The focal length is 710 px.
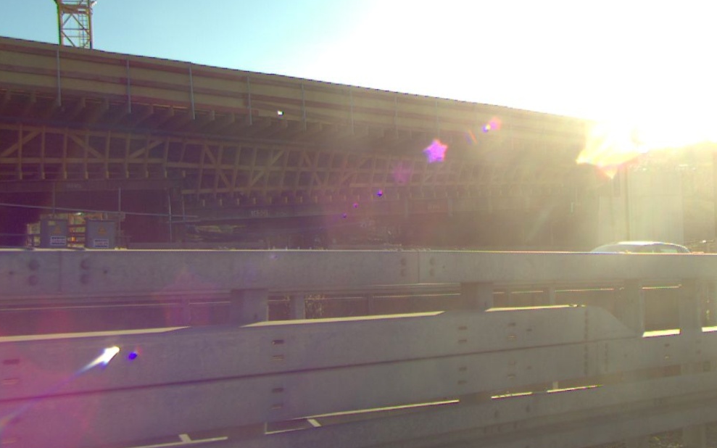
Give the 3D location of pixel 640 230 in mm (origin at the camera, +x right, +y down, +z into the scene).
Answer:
(12818, 293, 33747)

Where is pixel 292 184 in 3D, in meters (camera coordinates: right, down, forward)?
(-2.32, -1.32, 24.66)

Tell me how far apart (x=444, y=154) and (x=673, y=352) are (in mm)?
23666

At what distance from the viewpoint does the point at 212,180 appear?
74.4ft

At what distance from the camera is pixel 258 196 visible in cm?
2389

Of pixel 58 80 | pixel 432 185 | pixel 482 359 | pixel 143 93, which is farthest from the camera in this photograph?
pixel 432 185

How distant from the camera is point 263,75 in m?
21.1

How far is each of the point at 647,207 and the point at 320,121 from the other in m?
18.5

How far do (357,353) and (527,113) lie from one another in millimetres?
25881

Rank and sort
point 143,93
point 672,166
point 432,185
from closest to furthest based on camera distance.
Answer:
point 143,93 → point 432,185 → point 672,166

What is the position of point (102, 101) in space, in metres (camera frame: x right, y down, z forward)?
(-6.64, -3.05, 18.07)

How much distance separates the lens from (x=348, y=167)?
2563 centimetres

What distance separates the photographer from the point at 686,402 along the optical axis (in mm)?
4621

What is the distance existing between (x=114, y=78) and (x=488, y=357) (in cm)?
1706

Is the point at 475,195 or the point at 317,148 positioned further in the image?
the point at 475,195

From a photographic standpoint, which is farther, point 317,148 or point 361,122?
point 317,148

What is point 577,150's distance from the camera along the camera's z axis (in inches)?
1161

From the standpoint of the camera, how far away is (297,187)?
25.3 meters

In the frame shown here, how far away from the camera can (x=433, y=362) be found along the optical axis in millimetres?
3302

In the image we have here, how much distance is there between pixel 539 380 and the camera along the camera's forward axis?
3.70 m

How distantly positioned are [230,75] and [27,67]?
559cm

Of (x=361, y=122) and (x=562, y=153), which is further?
(x=562, y=153)

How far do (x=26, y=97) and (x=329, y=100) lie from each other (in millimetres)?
8967
